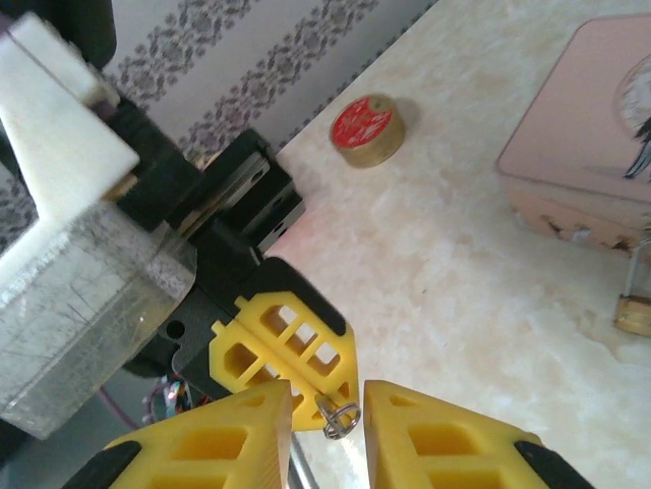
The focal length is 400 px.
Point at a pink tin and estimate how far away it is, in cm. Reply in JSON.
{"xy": [590, 132], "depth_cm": 30.3}
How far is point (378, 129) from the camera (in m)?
0.506
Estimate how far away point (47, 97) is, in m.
0.073
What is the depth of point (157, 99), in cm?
60.7
